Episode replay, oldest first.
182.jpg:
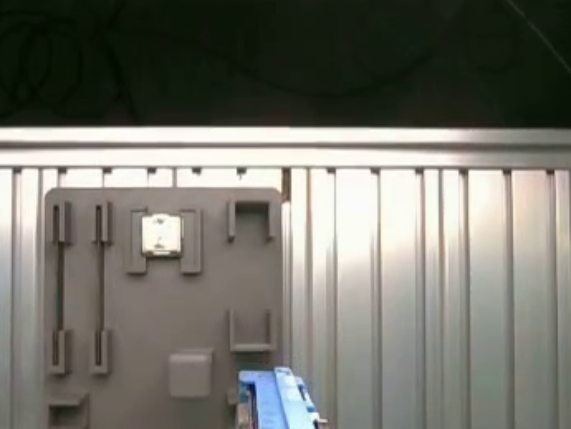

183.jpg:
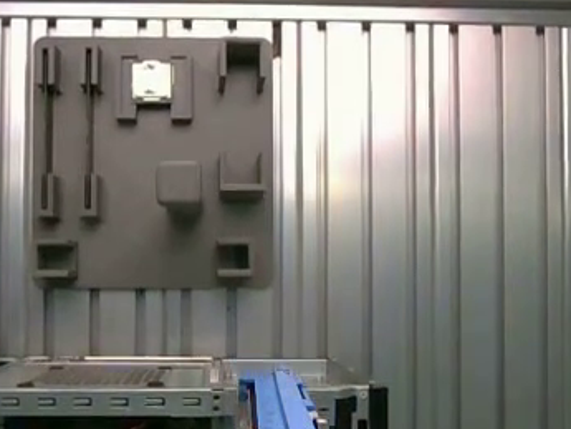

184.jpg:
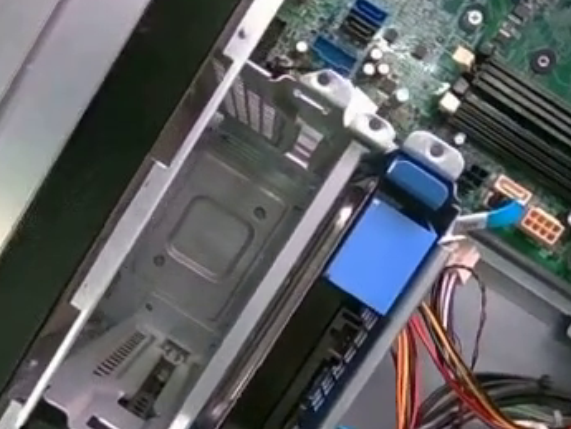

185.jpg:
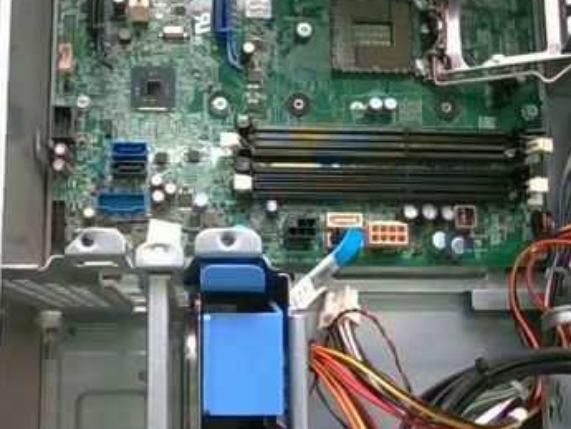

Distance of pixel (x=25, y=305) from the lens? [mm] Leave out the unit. 266
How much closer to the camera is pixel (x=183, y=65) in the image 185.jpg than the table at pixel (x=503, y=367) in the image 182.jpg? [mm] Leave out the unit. 253
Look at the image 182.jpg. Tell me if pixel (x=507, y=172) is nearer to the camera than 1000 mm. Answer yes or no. yes
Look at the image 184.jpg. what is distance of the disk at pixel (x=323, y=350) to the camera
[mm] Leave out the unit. 189
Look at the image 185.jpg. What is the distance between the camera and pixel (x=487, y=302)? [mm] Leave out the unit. 333
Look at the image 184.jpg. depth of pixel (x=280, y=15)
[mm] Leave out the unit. 326
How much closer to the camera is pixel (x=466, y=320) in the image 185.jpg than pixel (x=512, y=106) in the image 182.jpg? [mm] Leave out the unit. 1161
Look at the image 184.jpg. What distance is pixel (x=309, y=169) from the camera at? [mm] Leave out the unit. 335
